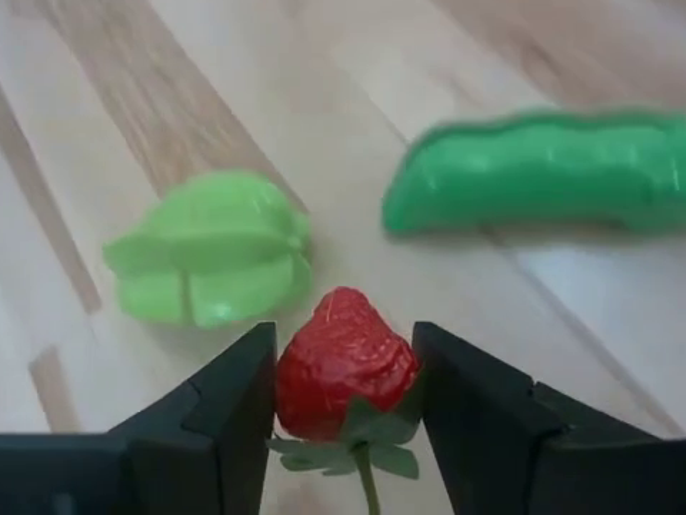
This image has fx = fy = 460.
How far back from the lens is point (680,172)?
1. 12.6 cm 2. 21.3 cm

1

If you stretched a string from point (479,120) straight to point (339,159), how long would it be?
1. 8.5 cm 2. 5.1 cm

2

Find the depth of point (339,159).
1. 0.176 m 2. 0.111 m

1

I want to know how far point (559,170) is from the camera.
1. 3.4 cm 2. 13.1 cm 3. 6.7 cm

2

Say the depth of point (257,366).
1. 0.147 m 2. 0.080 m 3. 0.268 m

2

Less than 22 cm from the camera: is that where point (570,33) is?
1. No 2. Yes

2

